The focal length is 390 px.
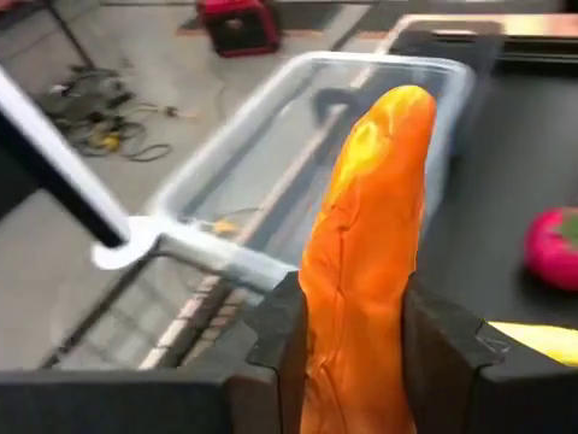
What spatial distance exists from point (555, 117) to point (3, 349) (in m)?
1.955

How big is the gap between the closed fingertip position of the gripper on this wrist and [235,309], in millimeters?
311

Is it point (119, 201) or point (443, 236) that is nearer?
point (443, 236)

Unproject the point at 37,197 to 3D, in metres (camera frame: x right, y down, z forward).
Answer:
(-1.417, -0.112, 2.293)

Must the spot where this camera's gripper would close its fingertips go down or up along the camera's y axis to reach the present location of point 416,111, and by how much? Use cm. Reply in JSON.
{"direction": "up", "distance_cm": 4.5}

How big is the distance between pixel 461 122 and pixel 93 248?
1.807 metres

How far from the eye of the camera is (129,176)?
86.92 inches

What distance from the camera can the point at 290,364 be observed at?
67mm

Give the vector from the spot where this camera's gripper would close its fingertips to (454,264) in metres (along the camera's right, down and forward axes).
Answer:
(0.145, 0.027, 0.262)

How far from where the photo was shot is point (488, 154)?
1.479ft

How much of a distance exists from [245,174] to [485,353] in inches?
12.56

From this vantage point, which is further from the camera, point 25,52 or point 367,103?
point 25,52

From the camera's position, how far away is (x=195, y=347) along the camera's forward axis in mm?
381

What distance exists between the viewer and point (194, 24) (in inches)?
137.04

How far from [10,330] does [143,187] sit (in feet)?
2.793

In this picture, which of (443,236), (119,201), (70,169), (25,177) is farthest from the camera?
(25,177)

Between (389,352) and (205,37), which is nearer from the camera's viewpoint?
(389,352)

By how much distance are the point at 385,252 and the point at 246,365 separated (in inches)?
1.72

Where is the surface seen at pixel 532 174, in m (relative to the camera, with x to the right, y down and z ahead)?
(0.272, -0.048, 0.415)

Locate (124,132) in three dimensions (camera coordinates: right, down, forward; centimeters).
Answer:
(-104.6, -54.3, 256.7)

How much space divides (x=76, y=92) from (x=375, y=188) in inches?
132.57

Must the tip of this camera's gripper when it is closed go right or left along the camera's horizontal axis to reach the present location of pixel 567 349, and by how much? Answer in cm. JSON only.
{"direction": "right", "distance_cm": 18.5}

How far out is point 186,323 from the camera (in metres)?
0.390

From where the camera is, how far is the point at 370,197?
0.087 metres

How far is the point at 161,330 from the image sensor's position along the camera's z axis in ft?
1.237

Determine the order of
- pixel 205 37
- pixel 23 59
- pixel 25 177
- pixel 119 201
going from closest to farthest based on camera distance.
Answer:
1. pixel 119 201
2. pixel 25 177
3. pixel 205 37
4. pixel 23 59

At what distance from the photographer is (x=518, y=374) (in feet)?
0.174
